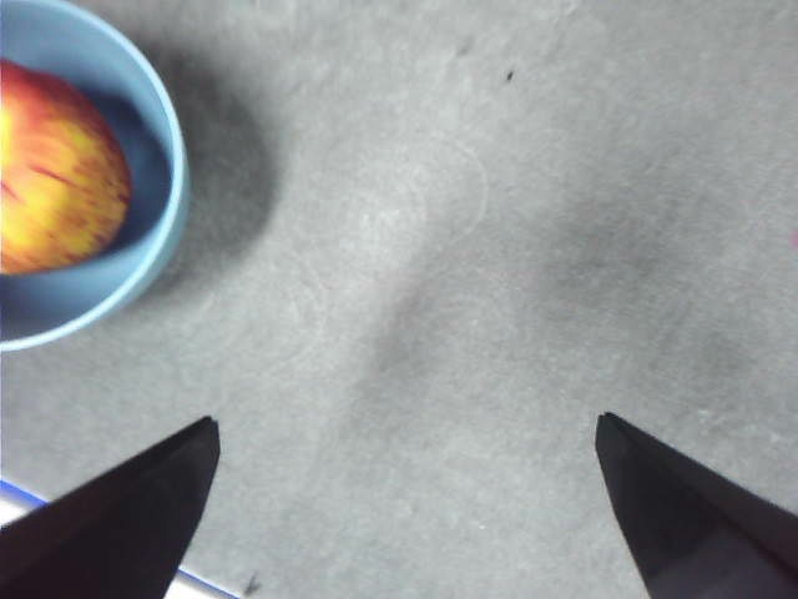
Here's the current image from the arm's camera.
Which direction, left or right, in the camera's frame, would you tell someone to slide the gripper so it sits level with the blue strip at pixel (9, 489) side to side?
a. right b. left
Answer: b.
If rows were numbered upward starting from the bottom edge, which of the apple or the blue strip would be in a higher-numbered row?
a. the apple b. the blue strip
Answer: a.
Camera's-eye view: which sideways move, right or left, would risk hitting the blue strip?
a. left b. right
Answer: a.
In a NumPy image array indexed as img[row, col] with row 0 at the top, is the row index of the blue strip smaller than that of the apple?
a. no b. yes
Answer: a.
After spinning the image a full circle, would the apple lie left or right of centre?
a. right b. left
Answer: b.
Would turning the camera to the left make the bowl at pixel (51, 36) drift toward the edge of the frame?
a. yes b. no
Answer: b.
